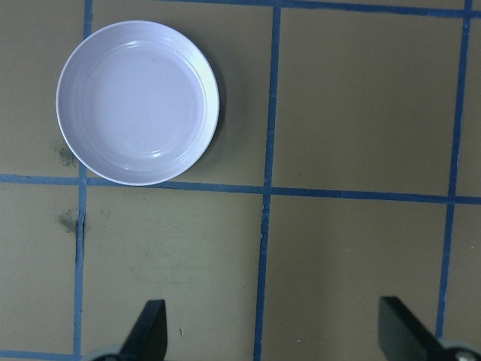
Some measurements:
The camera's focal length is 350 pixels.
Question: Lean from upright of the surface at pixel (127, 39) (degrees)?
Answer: roughly 53 degrees

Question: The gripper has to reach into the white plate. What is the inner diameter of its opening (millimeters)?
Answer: roughly 189 millimetres

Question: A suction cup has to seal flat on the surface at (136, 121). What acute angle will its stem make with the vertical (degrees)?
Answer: roughly 1 degree

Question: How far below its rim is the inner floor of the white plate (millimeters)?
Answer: roughly 22 millimetres

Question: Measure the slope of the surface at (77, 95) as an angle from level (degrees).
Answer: roughly 29 degrees

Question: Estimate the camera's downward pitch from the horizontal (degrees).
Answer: roughly 87 degrees

